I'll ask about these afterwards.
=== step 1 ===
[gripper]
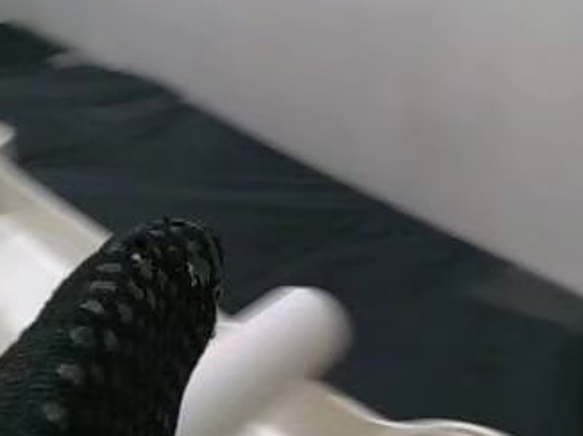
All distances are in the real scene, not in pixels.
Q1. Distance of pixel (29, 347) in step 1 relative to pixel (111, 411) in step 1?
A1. 10 millimetres

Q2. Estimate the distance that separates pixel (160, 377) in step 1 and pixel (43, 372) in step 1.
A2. 18 millimetres

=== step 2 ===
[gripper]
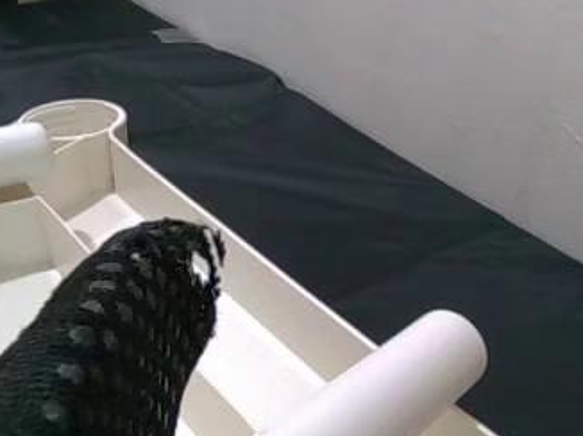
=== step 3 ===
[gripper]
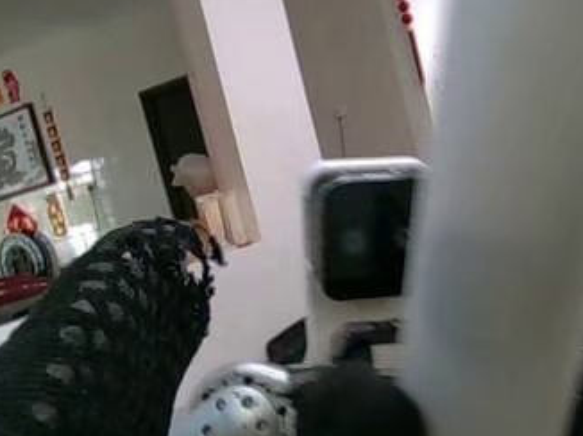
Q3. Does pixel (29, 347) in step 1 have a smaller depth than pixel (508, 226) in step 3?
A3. Yes

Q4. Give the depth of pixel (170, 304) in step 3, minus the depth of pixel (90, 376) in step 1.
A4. 24 millimetres

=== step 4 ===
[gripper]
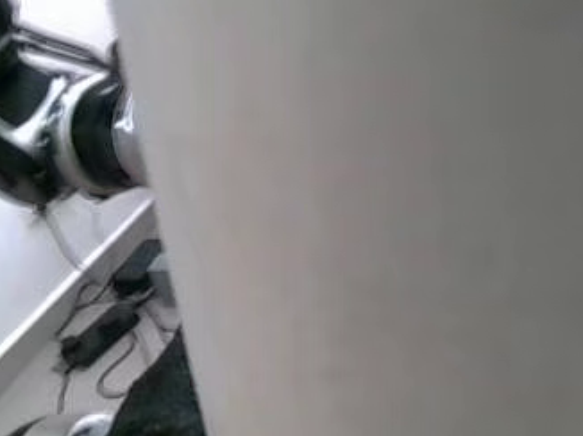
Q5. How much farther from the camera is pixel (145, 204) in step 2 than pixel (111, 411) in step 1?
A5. 282 millimetres

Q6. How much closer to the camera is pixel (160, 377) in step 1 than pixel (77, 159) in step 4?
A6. 281 millimetres

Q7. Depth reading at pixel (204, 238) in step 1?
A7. 100 millimetres

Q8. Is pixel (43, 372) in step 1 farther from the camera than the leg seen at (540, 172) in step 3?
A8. No

